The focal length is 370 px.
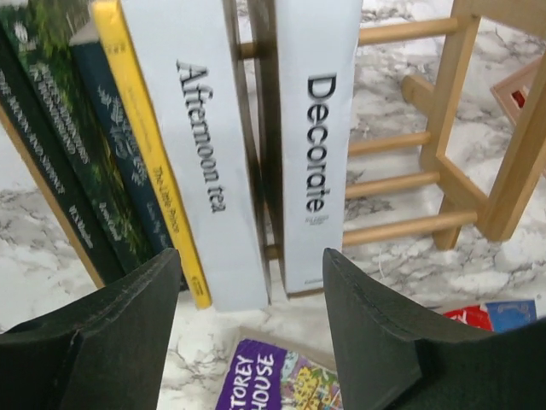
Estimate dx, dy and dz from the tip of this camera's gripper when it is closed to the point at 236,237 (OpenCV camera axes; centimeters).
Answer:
(-1.5, 0.1, 9.1)

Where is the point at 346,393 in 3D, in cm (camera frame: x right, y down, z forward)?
(2.2, 5.5, 10.7)

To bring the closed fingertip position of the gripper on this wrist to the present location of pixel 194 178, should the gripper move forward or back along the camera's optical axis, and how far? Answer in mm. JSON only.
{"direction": "forward", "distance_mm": 61}

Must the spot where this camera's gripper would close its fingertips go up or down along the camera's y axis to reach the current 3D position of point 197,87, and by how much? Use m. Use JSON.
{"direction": "up", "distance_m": 0.077}

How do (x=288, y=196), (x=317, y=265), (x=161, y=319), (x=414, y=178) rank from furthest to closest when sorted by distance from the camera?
(x=414, y=178), (x=317, y=265), (x=288, y=196), (x=161, y=319)

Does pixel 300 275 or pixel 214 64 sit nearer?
pixel 214 64

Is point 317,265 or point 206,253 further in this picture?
point 317,265

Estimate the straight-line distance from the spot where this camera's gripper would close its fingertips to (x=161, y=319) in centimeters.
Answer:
4.4

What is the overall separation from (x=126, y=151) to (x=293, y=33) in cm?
11.7

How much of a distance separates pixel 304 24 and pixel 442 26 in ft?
0.79

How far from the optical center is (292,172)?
0.21m

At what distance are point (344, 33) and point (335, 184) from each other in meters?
0.09

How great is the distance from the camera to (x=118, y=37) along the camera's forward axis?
16.3 centimetres

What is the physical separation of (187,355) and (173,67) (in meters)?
0.33

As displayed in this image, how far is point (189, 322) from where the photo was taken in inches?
16.12

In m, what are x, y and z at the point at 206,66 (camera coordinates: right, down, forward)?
(-0.031, -0.064, 0.171)

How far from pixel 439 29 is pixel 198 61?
0.27m

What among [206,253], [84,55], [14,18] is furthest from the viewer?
[206,253]

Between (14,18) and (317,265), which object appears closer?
(14,18)

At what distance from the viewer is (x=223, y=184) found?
215 millimetres

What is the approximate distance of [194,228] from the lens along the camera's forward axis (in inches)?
9.10

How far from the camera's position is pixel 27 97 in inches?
6.71

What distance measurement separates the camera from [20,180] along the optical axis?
412 millimetres

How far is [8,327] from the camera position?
1.289 ft

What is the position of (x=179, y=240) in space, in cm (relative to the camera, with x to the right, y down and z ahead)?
(-6.1, 2.3, 24.2)

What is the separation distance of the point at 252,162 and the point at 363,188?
7.79 inches

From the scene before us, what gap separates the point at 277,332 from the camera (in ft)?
1.37
